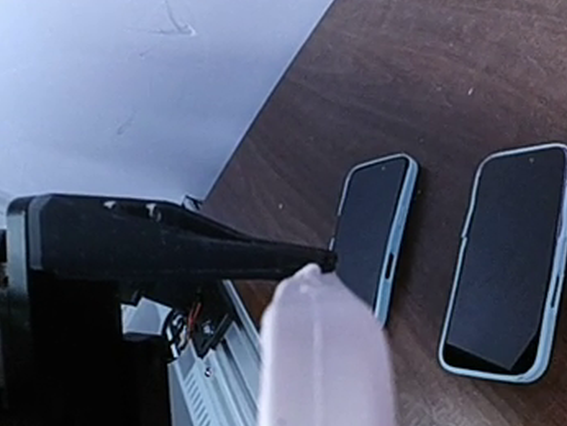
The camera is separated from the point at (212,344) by 58.1 centimetres.
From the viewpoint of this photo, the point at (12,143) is 71.6 centimetres away.
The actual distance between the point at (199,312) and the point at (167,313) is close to 11.0 centimetres.
